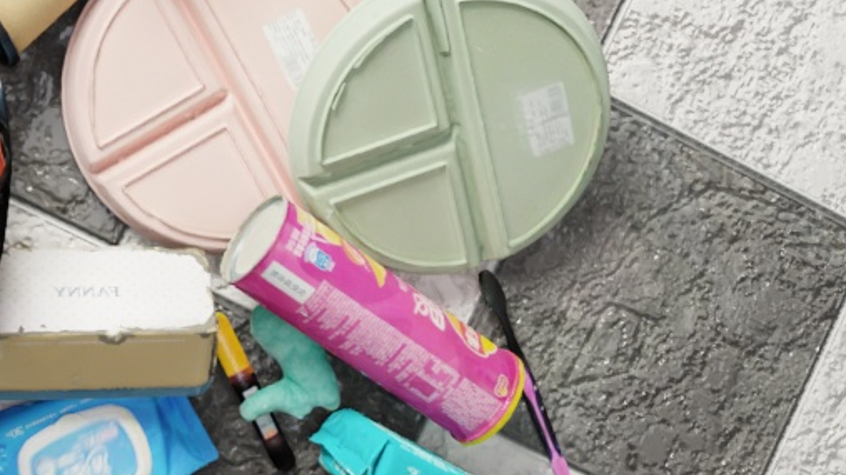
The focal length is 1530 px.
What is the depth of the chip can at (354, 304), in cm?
102.5
